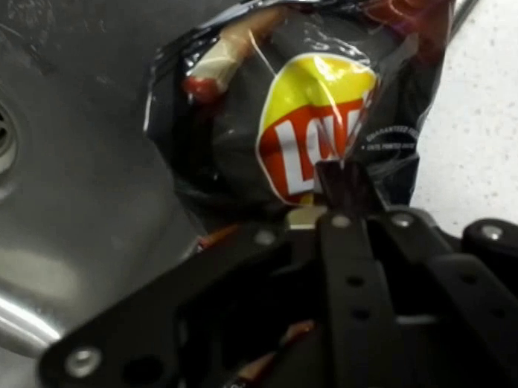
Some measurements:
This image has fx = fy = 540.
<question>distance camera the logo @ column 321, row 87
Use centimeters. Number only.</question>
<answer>16.0</answer>
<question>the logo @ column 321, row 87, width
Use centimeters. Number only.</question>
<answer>2.7</answer>
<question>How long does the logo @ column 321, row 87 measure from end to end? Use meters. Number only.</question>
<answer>0.045</answer>
